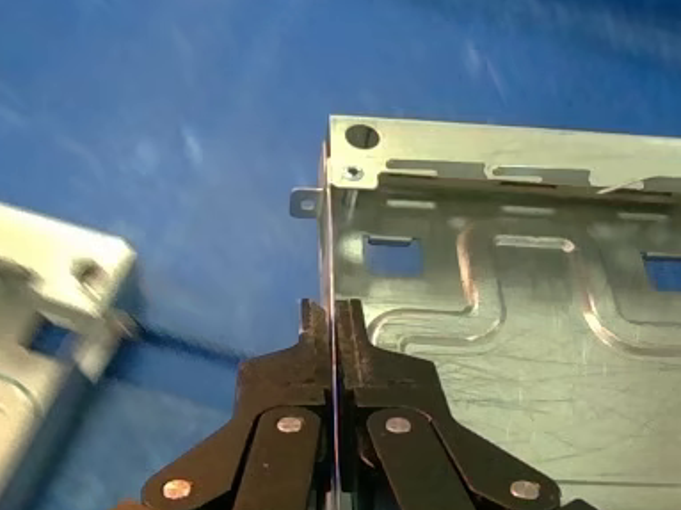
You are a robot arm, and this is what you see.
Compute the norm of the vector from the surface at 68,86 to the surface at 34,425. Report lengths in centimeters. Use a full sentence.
The surface at 68,86 and the surface at 34,425 are 13.8 centimeters apart.
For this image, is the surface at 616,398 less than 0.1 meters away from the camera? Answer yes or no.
no
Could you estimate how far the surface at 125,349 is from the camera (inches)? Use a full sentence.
Looking through the camera, the surface at 125,349 is about 8.3 inches away.
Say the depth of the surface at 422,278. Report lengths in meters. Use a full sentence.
The distance between the lens and the surface at 422,278 is 0.185 meters.
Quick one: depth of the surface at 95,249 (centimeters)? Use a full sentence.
The distance between the lens and the surface at 95,249 is 20.0 centimeters.
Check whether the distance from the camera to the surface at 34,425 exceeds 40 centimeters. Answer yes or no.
no
